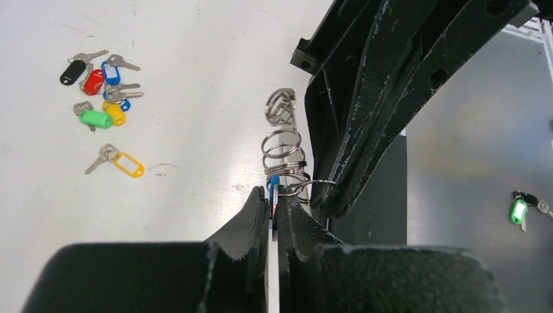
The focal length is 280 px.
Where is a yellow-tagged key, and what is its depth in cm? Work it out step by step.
Pixel: (112, 109)
Edges: (106, 100), (122, 124)
Apparent size = √((122 − 106)² + (124 − 100)²) = 29 px
True size ≈ 4.5 cm
Depth = focal length × true size / apparent size = 280 × 4.5 / 29 = 43.4 cm
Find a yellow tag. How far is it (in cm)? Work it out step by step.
Pixel: (129, 165)
Edges: (116, 156), (143, 174)
Apparent size = √((143 − 116)² + (174 − 156)²) = 32 px
True size ≈ 4.9 cm
Depth = focal length × true size / apparent size = 280 × 4.9 / 32 = 42.9 cm
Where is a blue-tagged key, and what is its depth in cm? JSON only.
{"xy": [112, 75], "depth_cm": 45.2}
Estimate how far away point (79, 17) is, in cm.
47.9
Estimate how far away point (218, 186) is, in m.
0.431
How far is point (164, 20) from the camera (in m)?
0.510
